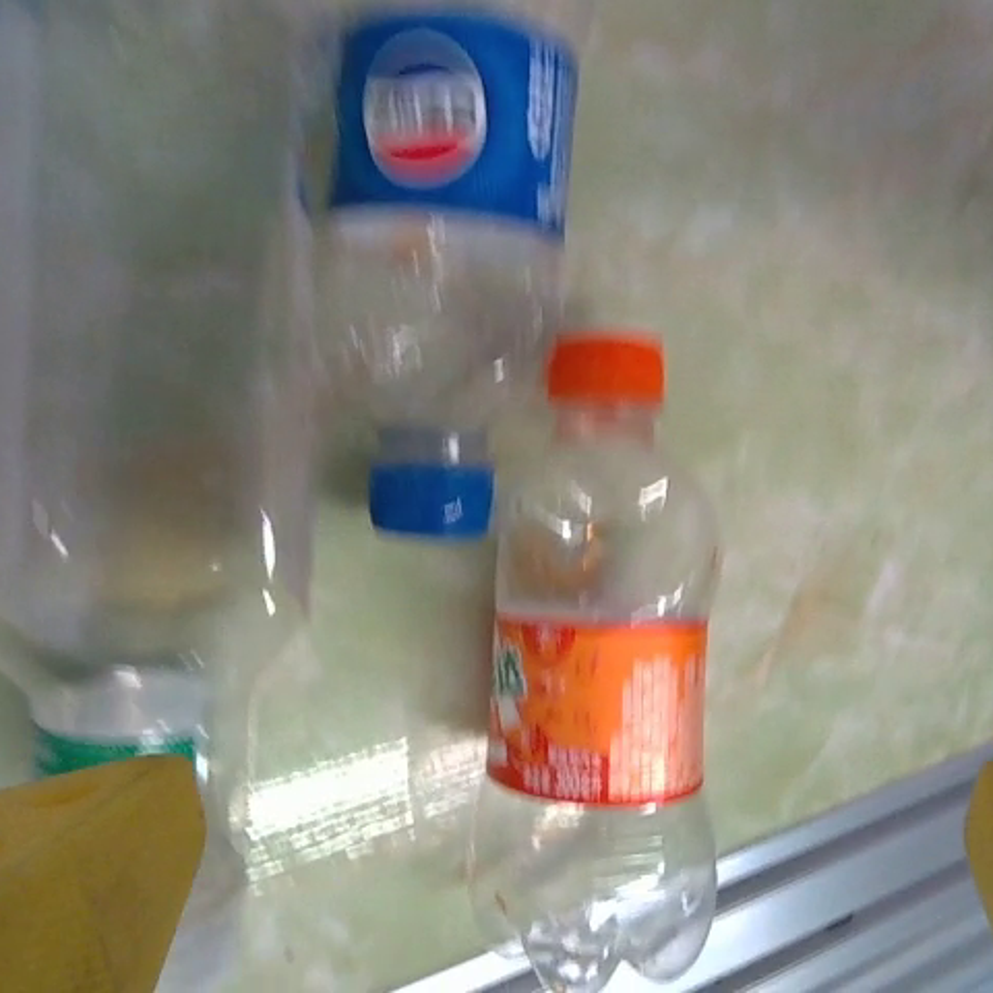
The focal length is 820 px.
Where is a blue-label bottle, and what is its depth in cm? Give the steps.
Pixel: (454, 187)
Opposite edges: (325, 251), (560, 274)
Size in pixels = sqrt((560 - 325)^2 + (274 - 251)^2) = 236 px
True size: about 5.3 cm
Distance from the camera = focal length * true size / size in pixels = 820 * 5.3 / 236 = 18.4 cm
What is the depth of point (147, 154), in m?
0.195
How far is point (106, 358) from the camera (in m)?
0.191
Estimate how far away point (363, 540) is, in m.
0.216
